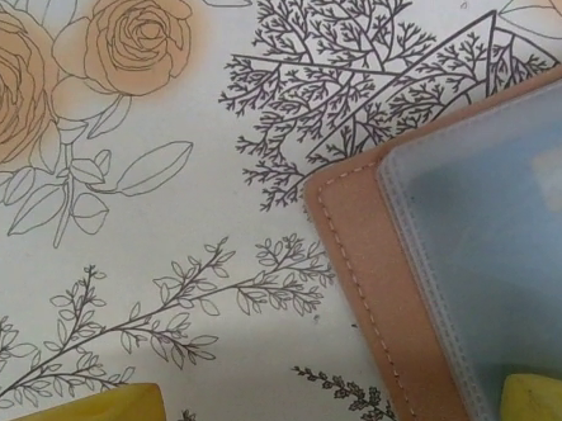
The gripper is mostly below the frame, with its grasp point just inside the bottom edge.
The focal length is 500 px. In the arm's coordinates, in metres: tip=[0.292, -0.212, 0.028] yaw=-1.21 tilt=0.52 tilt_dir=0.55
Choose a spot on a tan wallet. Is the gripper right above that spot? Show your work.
Tan wallet: pixel (348, 207)
Spot straight below the gripper: (338, 385)
Error right in the image ~ 0.003 m
Error up in the image ~ 0.039 m
Image right, in the arm's axes = (cos(yaw), sin(yaw)) = (cos(-1.21), sin(-1.21)) = (0.353, -0.936)
Image up, in the arm's axes = (-sin(yaw), cos(yaw)) = (0.936, 0.353)
Move = error right * image right + error up * image up = 0.003 * (0.353, -0.936) + 0.039 * (0.936, 0.353) = (0.038, 0.011) m
New position = tip + move = (0.292, -0.212) + (0.038, 0.011) = (0.330, -0.201) m
Length of the move = sqrt(0.038**2 + 0.011**2) = 0.040 m
Lined up (within 0.02 m)? 0.040 >= 0.02, so no
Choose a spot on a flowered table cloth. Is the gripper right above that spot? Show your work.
Flowered table cloth: pixel (136, 86)
Spot straight below the gripper: (338, 385)
Error right in the image ~ -0.046 m
Error up in the image ~ 0.069 m
Image right, in the arm's axes = (cos(yaw), sin(yaw)) = (cos(-1.21), sin(-1.21)) = (0.353, -0.936)
Image up, in the arm's axes = (-sin(yaw), cos(yaw)) = (0.936, 0.353)
Move = error right * image right + error up * image up = -0.046 * (0.353, -0.936) + 0.069 * (0.936, 0.353) = (0.048, 0.067) m
New position = tip + move = (0.292, -0.212) + (0.048, 0.067) = (0.340, -0.145) m
Length of the move = sqrt(0.048**2 + 0.067**2) = 0.082 m
Lined up (within 0.02 m)? 0.082 >= 0.02, so no
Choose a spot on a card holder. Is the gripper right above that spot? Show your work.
Card holder: pixel (505, 204)
Spot straight below the gripper: (338, 385)
Error right in the image ~ 0.034 m
Error up in the image ~ 0.039 m
Image right, in the arm's axes = (cos(yaw), sin(yaw)) = (cos(-1.21), sin(-1.21)) = (0.353, -0.936)
Image up, in the arm's axes = (-sin(yaw), cos(yaw)) = (0.936, 0.353)
Move = error right * image right + error up * image up = 0.034 * (0.353, -0.936) + 0.039 * (0.936, 0.353) = (0.049, -0.018) m
New position = tip + move = (0.292, -0.212) + (0.049, -0.018) = (0.341, -0.230) m
Length of the move = sqrt(0.049**2 + (-0.018)**2) = 0.052 m
Lined up (within 0.02 m)? 0.052 >= 0.02, so no
